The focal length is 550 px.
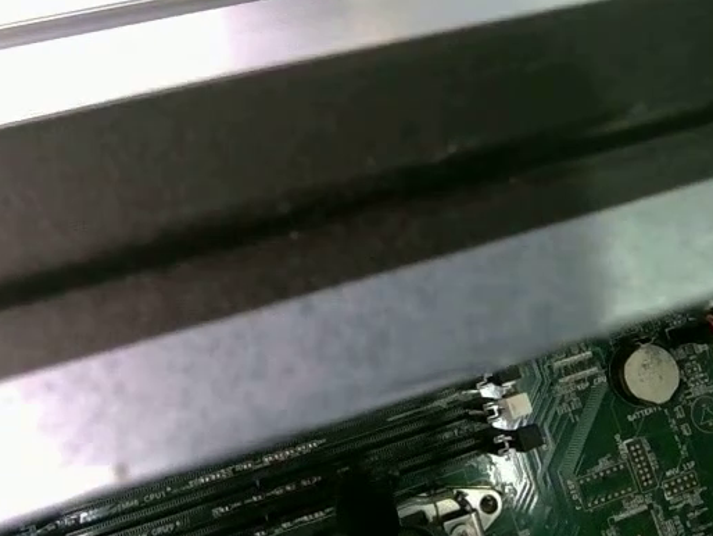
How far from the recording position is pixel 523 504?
0.585 feet

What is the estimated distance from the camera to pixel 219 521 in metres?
0.162

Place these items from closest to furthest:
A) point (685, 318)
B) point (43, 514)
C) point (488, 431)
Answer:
1. point (43, 514)
2. point (488, 431)
3. point (685, 318)

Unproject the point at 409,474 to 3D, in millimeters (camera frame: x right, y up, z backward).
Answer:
(17, -65, -174)

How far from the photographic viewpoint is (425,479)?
174 mm

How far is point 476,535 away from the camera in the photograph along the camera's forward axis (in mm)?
169

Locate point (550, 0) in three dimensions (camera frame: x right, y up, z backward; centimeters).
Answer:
(8.2, 11.3, -23.9)

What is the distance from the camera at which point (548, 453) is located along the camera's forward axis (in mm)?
183

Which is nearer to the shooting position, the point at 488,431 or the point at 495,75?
the point at 495,75

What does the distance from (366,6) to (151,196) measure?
22.7cm

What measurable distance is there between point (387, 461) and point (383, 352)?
0.512ft

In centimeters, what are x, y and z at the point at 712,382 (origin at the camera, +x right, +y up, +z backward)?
(12.6, -4.1, -19.8)

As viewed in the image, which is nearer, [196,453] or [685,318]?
[196,453]

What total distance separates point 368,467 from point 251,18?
17.5 centimetres

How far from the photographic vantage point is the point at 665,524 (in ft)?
0.605

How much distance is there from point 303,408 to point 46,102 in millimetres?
215

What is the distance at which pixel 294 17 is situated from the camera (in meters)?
0.222

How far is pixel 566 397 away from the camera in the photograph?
18.8cm

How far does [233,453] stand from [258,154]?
14 millimetres

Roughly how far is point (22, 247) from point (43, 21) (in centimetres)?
22.8

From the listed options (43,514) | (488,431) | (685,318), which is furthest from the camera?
(685,318)

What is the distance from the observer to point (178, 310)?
0.087 feet

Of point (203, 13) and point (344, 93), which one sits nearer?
point (344, 93)
